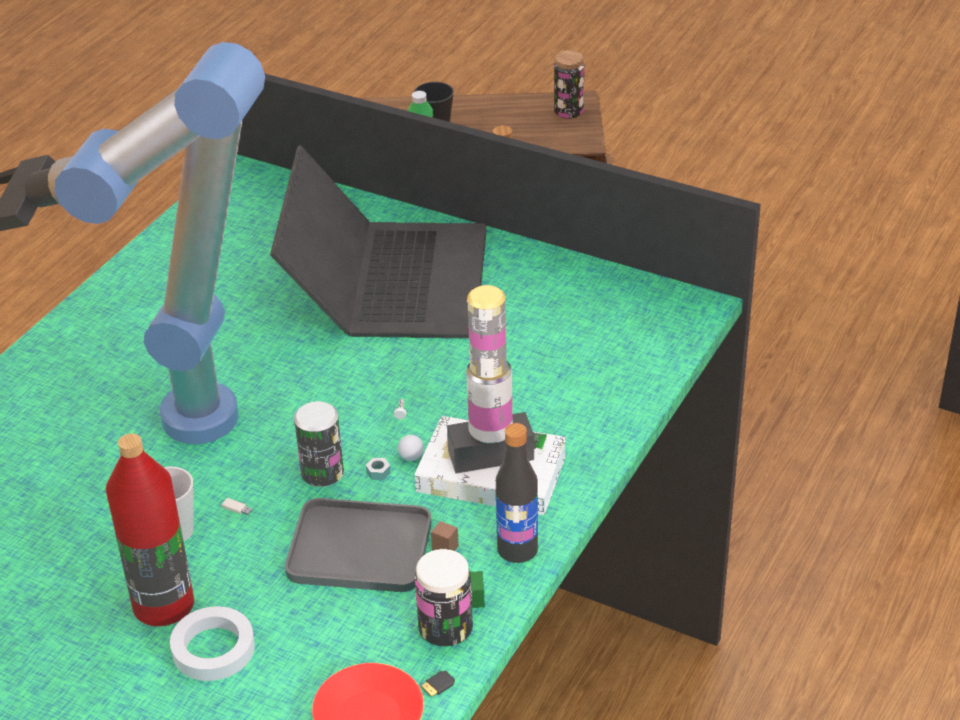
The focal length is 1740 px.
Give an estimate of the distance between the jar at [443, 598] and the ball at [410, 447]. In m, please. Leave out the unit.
0.39
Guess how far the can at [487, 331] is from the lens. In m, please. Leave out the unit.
2.45
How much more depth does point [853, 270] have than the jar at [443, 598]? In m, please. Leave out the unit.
2.18
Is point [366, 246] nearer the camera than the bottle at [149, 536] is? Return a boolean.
false
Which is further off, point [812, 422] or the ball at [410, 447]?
point [812, 422]
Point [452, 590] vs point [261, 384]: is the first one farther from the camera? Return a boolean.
false
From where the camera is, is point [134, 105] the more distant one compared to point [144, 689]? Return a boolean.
true
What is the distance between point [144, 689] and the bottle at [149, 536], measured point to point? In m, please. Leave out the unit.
0.21
